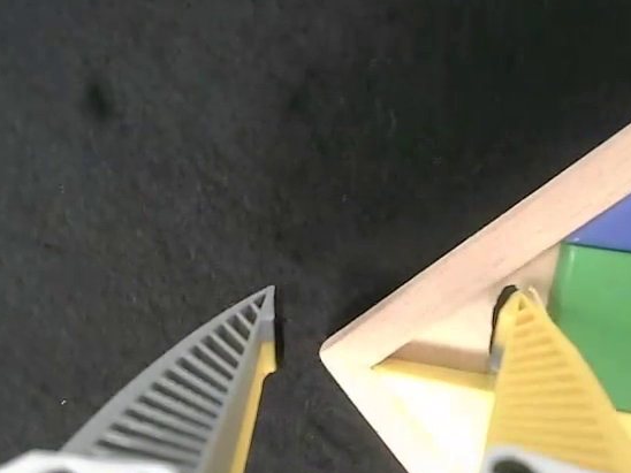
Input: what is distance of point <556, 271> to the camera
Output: In this image, the depth of point <556, 271> is roughly 12.4 cm.
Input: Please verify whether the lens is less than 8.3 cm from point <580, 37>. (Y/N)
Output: N
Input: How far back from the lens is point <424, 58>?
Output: Point <424, 58> appears at a camera distance of 12.2 cm.
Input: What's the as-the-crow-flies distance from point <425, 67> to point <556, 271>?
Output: A straight line from point <425, 67> to point <556, 271> would be 5.7 cm long.
